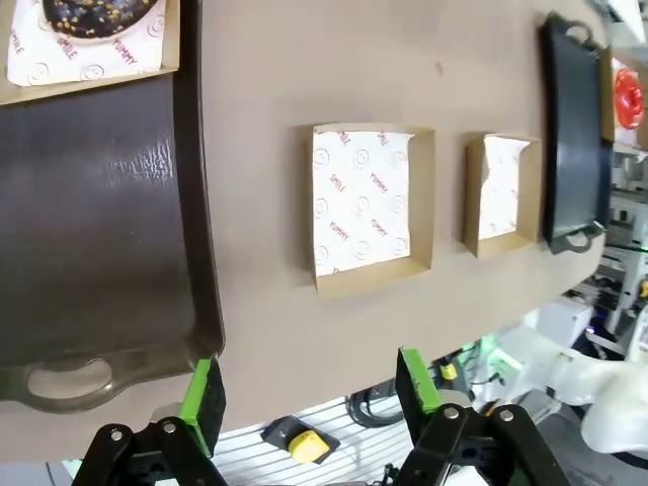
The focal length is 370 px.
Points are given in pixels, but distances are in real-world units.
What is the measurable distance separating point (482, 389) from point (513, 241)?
0.469 m

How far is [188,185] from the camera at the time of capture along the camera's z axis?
26.0cm

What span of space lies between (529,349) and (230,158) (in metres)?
0.756

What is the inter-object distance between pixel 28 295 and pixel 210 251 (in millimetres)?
158

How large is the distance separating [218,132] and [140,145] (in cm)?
6.3

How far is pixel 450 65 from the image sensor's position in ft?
1.197

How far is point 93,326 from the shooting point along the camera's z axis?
0.257 m

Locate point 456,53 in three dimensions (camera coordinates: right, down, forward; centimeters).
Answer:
(16.2, -23.0, 36.5)

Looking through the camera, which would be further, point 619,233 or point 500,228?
point 619,233

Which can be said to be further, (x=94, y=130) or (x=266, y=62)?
(x=266, y=62)

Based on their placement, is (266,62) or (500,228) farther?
(500,228)

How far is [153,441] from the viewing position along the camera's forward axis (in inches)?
3.48

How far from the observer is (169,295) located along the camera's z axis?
280mm

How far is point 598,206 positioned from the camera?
23.01 inches

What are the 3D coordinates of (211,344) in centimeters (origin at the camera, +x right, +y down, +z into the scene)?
(-8.8, 7.8, 29.1)

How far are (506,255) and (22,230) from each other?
1.869ft

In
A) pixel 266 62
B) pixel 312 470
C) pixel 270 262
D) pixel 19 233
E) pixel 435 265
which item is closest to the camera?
pixel 19 233

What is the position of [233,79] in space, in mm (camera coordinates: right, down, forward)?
(-67, -137, 268)

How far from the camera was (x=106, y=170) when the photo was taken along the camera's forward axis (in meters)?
0.234

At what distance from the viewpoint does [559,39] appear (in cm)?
41.4

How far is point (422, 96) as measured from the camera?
1.171 ft

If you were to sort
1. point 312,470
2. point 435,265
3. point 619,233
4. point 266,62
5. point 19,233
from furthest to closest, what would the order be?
point 619,233, point 312,470, point 435,265, point 266,62, point 19,233

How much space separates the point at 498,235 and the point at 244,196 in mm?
346
